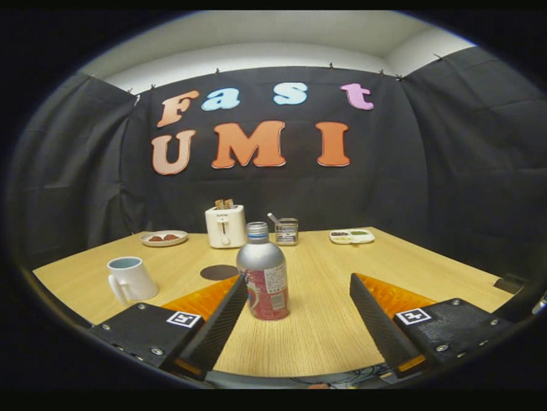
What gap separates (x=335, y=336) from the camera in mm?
211

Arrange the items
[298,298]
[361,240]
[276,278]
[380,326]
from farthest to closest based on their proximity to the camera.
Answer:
[361,240]
[298,298]
[276,278]
[380,326]

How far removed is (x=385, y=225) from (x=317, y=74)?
0.977 m

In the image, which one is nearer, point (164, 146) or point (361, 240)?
point (361, 240)

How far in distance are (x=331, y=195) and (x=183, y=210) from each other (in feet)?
2.424

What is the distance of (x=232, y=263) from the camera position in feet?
1.829

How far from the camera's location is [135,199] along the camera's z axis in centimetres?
94.4

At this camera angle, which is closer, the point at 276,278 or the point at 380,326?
the point at 380,326

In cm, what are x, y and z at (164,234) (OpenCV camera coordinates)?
(-50.9, 15.6, 81.6)

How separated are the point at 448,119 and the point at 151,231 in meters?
1.712

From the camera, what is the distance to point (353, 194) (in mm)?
870

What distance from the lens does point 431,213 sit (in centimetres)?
78.3

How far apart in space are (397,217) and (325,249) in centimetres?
48.3

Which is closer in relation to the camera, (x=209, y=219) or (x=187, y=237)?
(x=209, y=219)

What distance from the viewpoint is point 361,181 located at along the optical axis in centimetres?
85.8

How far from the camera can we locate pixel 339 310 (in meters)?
0.282

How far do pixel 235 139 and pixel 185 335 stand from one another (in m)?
0.949

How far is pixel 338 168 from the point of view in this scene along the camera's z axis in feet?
2.842

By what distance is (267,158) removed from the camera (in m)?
0.894

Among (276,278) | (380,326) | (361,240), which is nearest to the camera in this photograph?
(380,326)

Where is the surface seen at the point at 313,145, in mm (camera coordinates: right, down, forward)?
(181, -320, 867)

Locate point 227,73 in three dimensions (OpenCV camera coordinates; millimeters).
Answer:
(-283, -847, 855)

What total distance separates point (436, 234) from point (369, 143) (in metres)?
0.644
